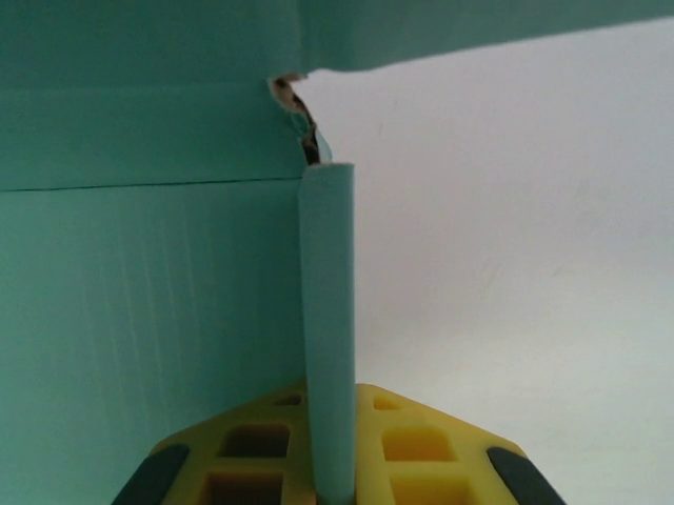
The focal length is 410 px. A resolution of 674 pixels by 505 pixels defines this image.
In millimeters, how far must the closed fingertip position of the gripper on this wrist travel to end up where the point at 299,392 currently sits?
14

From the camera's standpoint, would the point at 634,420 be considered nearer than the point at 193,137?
No

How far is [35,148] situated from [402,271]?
0.10 metres

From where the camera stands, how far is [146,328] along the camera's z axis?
9.8cm

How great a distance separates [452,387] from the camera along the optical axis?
14.0cm

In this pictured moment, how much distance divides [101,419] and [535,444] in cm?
14.1

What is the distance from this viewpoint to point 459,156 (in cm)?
14.0

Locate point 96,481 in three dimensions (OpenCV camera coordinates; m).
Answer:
(-0.063, 0.059, 0.105)

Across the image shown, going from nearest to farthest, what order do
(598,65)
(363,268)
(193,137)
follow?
(193,137), (363,268), (598,65)

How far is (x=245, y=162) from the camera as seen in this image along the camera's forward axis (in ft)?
0.30

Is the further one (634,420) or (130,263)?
(634,420)

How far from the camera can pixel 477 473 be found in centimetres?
5.8

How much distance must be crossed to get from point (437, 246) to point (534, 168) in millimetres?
48

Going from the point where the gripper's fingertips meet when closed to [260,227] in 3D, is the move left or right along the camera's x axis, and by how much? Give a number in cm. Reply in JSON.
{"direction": "left", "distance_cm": 1.9}

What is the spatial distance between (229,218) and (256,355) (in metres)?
0.03

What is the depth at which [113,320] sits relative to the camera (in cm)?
9.8

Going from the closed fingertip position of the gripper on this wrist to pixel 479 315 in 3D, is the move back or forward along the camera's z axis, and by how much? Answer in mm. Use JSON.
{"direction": "forward", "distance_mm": 49}

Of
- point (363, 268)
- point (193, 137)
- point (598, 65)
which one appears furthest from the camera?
point (598, 65)

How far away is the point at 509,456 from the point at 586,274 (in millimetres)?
115

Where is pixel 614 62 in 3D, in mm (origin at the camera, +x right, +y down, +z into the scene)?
(106, -73, 156)

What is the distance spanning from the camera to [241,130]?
0.09 meters

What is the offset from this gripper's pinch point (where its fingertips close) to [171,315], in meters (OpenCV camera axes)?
(-0.041, -0.021, 0.004)

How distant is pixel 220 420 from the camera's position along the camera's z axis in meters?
0.07

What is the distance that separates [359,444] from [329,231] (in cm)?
3.9

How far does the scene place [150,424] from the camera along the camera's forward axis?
10.2 centimetres

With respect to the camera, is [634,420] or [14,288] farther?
[634,420]

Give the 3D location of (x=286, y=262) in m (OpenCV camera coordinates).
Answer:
(-0.012, 0.002, 0.096)
